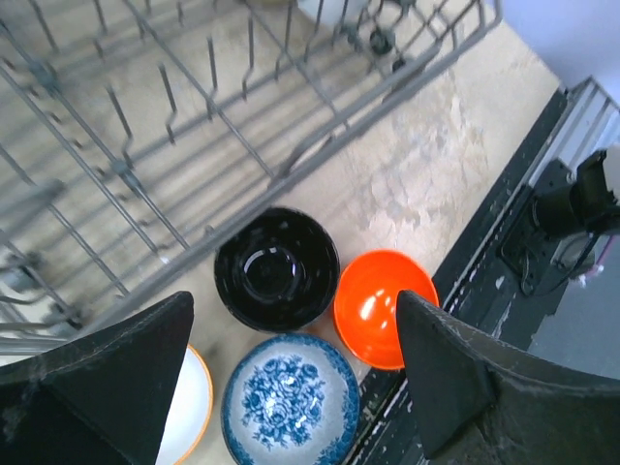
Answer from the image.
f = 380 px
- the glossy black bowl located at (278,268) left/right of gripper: left
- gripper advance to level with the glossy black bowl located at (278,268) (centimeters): 14.6
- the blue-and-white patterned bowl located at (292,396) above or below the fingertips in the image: below
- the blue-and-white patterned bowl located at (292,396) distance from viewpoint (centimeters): 35.5
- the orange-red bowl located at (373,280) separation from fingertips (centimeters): 24.7
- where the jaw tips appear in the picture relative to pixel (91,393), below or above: above
